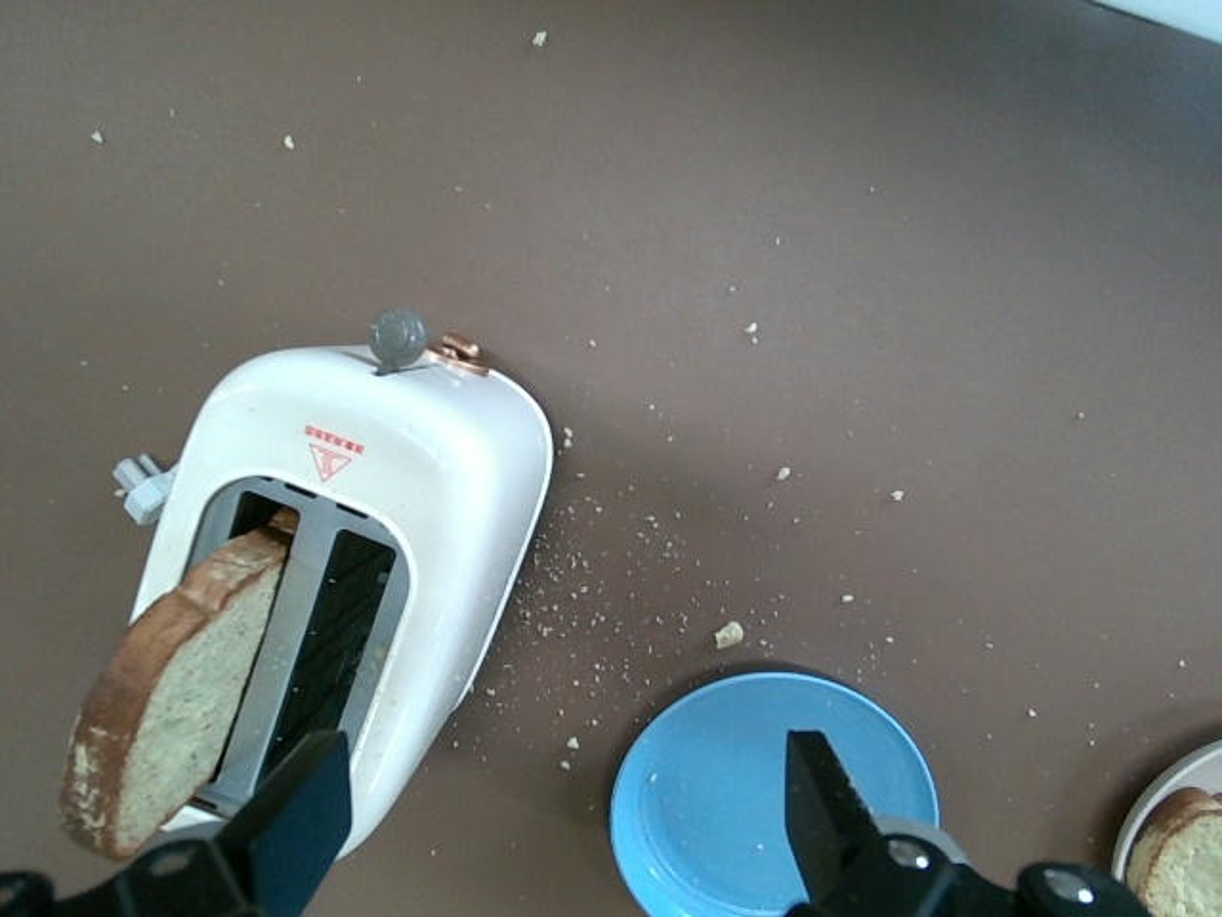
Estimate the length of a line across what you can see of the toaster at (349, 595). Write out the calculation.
True span ≈ 20.5 cm
Edges: (320, 348), (377, 824)
Span in pixels = √((377 - 320)² + (824 - 348)²) = 479 px
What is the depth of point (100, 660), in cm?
48.2
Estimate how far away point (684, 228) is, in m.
0.419
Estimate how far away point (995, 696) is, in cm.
45.2
